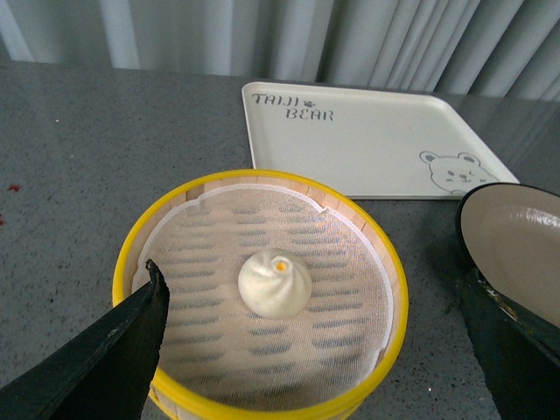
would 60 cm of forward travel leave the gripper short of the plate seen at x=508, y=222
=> Nope
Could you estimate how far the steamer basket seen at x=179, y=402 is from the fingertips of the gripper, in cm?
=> Around 13.3 cm
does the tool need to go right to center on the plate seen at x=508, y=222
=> Yep
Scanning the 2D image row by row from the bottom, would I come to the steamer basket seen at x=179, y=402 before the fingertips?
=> Yep
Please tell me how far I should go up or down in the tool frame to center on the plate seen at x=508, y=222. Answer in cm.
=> 14.4 cm down
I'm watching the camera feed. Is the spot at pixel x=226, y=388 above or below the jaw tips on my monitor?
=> Below
